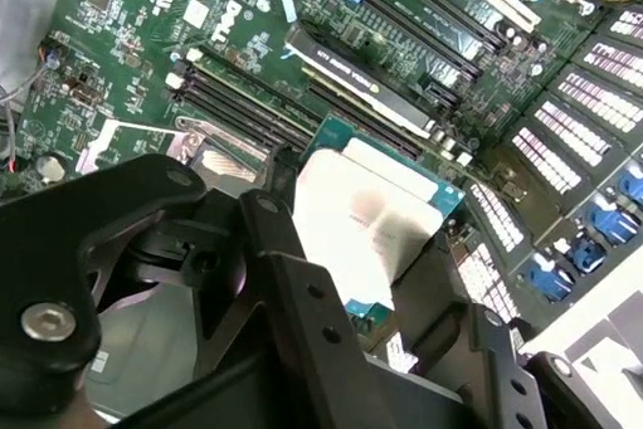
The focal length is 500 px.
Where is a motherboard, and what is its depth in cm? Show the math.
Pixel: (179, 48)
Edges: (53, 70), (559, 70)
Size in the image = 559 - 53 = 506 px
Real size ≈ 32.0 cm
Distance = focal length · real size / size in the image = 500 · 32.0 / 506 = 31.6 cm
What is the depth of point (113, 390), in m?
0.289
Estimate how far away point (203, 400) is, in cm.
6.7
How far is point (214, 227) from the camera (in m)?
0.109
